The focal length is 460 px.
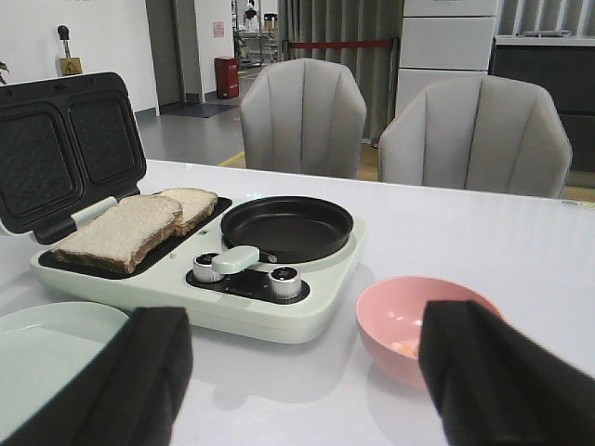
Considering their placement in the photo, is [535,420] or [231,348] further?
[231,348]

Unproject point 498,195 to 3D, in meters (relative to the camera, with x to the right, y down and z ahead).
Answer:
(0.380, -0.031, 0.859)

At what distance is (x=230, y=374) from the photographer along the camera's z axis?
43.1 centimetres

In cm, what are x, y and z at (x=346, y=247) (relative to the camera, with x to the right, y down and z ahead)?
(5.9, 4.1, 53.0)

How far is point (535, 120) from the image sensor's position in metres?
1.176

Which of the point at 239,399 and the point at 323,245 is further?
the point at 323,245

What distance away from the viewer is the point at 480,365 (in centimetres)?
8.0

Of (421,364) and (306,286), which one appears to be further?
(306,286)

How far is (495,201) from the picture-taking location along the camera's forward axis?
0.834 m

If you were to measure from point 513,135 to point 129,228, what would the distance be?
3.457 ft

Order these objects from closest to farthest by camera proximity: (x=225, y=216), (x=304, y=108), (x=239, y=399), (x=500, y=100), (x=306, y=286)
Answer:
(x=239, y=399)
(x=306, y=286)
(x=225, y=216)
(x=500, y=100)
(x=304, y=108)

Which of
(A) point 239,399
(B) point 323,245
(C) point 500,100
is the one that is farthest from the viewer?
(C) point 500,100

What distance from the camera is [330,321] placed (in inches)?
19.74

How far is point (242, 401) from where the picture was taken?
40.2 cm

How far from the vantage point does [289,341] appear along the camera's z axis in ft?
1.413

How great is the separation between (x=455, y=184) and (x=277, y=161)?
0.772 metres

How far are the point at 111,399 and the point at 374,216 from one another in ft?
2.362

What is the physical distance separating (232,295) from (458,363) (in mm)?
379

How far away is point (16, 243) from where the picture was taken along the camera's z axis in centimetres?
68.8

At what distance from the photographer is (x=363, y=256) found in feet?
2.100

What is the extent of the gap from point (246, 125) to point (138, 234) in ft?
4.234

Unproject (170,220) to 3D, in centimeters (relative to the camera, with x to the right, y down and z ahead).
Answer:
(-14.8, 1.0, 54.6)

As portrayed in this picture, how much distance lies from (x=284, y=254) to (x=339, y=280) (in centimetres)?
6.6
